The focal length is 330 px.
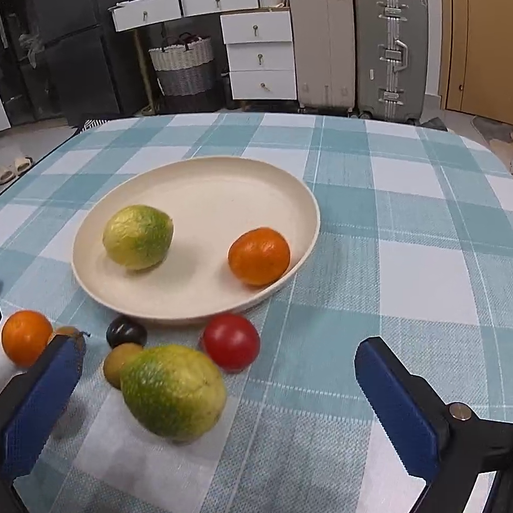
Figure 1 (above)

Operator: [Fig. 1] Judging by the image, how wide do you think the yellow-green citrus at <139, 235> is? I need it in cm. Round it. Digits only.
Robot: 5
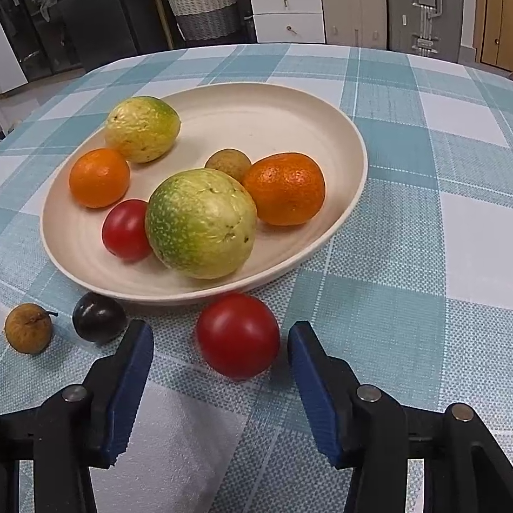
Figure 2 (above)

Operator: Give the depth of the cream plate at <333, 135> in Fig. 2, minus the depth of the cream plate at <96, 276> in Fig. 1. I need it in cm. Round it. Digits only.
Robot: -6
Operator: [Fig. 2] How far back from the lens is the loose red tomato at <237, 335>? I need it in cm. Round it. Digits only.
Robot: 12
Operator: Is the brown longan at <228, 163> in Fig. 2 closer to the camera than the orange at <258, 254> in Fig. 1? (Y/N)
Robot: Y
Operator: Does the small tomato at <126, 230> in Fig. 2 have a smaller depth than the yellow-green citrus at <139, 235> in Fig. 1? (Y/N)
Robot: Y
